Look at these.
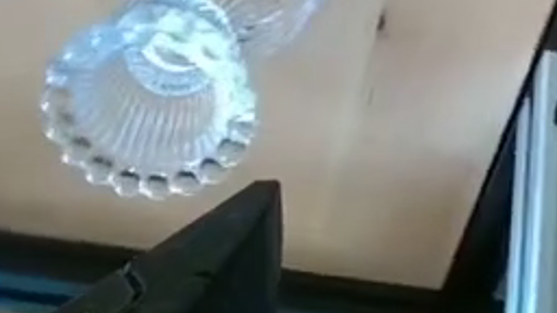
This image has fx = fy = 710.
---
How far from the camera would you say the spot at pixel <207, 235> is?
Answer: ~87 millimeters
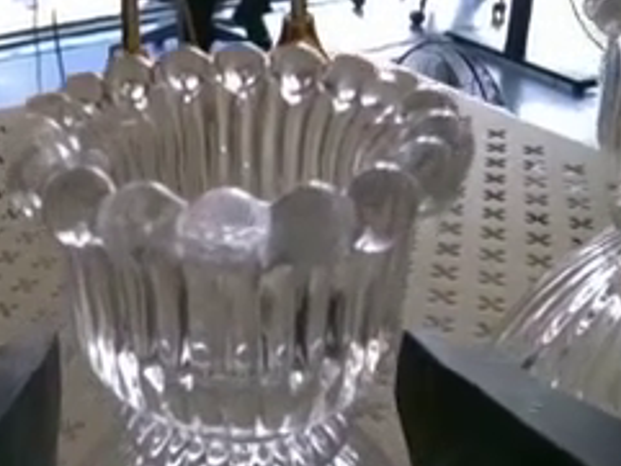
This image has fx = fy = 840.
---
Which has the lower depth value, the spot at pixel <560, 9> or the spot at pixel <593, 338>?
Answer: the spot at pixel <593, 338>
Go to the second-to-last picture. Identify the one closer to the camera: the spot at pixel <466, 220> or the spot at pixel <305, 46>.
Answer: the spot at pixel <305, 46>
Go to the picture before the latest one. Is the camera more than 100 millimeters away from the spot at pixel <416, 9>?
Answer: yes
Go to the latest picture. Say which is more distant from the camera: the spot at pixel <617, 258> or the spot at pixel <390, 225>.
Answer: the spot at pixel <617, 258>
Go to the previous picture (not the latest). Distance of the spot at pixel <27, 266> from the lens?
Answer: ~262 millimeters
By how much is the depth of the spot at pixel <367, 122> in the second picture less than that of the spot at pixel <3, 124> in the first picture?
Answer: 137 millimeters
